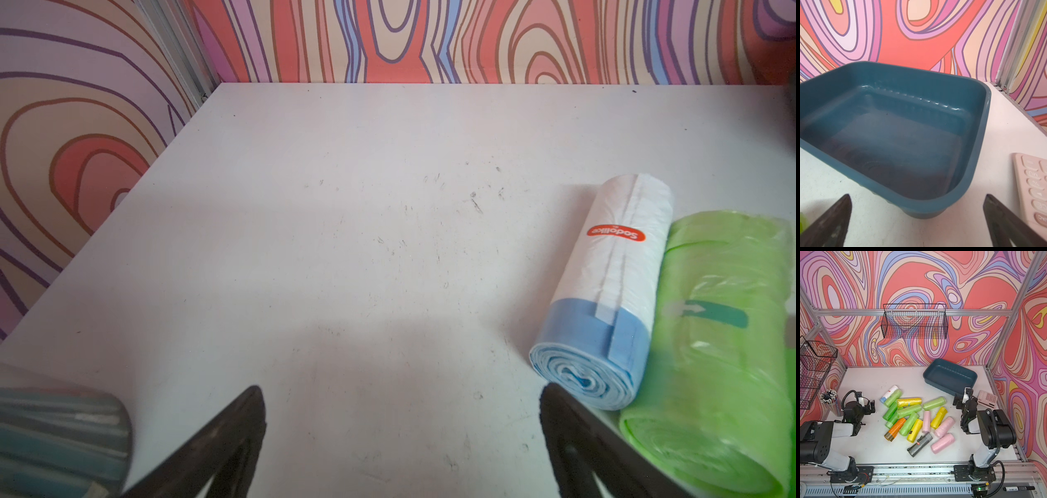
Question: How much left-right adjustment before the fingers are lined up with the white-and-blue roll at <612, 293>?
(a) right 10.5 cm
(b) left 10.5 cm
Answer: a

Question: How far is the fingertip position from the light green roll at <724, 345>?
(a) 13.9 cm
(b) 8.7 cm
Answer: a

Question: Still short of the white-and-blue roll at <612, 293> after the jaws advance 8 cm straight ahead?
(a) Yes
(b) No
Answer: b

